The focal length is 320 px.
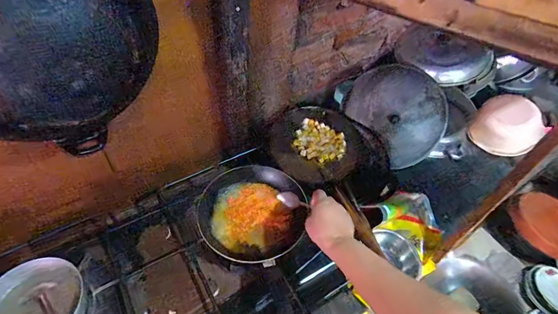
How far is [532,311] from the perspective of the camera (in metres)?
1.360

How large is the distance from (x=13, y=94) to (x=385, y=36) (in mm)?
1002

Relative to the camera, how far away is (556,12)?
0.341 metres

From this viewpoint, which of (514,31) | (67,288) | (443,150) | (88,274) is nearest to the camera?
(514,31)

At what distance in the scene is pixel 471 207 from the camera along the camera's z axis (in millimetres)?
1110

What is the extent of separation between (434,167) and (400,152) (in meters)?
0.187

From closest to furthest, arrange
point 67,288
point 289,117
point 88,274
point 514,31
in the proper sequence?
point 514,31, point 67,288, point 88,274, point 289,117

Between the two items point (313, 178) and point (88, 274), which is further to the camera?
point (313, 178)

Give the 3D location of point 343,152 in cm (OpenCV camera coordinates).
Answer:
(18.7, -1.3, 94.4)

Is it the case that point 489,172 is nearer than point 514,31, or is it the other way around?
point 514,31

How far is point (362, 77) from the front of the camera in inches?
40.40

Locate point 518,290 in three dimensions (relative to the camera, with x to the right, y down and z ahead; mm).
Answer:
(997, 558, 1351)

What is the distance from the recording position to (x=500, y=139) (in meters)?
1.056

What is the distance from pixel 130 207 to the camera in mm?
767

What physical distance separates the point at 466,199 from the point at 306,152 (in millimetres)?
607

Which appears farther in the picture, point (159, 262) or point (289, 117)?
point (289, 117)

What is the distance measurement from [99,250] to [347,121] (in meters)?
0.735

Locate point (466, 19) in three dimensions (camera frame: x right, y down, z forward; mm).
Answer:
(225, -166, 390)

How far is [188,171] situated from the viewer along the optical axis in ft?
2.633

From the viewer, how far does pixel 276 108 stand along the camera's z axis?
964 millimetres

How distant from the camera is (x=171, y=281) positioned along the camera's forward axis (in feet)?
2.182

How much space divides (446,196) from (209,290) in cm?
84.9

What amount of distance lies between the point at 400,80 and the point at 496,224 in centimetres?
103.9
